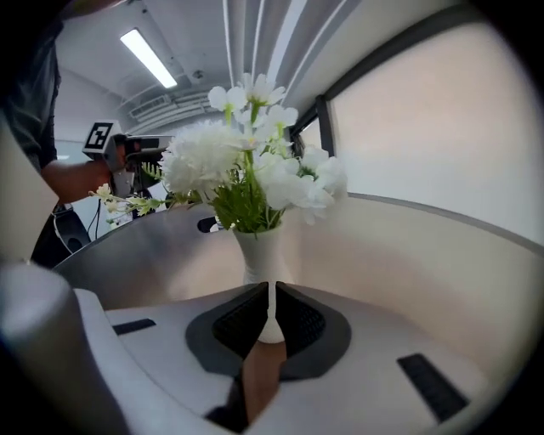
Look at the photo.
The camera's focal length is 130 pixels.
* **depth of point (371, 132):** 62 centimeters
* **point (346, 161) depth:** 94 centimeters
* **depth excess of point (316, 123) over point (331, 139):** 18 centimeters
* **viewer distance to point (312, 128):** 130 centimeters
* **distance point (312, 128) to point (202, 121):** 248 centimeters
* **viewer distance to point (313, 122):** 123 centimeters
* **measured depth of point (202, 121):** 224 centimeters
